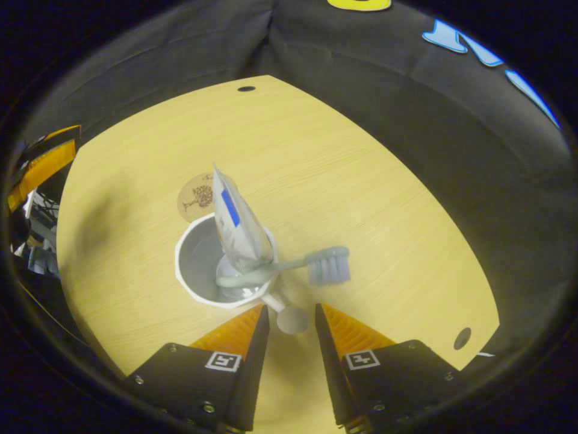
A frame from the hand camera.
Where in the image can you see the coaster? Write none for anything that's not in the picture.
<197, 196>
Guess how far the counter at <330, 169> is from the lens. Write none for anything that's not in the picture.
30.3 centimeters.
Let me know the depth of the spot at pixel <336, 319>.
The spot at pixel <336, 319> sits about 11.5 centimeters away.
